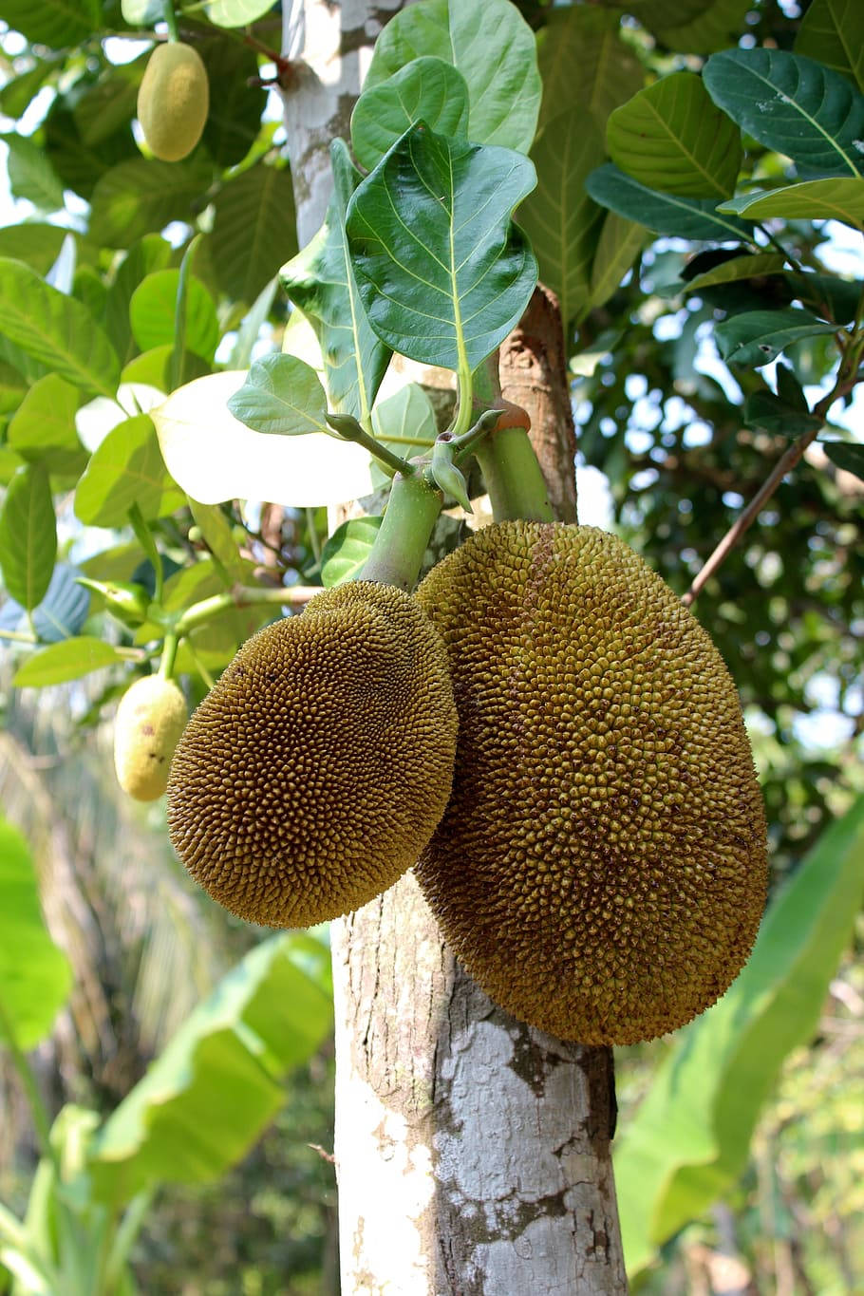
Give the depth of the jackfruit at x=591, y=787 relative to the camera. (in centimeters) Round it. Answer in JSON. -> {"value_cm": 96}
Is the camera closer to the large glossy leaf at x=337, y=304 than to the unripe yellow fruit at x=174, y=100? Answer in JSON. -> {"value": true}
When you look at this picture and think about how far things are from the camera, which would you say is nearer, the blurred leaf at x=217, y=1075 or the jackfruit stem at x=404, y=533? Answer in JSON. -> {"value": "jackfruit stem"}
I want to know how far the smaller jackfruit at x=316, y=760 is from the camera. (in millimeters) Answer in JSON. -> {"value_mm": 923}
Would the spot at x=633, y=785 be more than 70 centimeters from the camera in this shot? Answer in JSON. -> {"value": true}
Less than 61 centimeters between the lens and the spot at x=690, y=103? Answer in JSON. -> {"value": false}
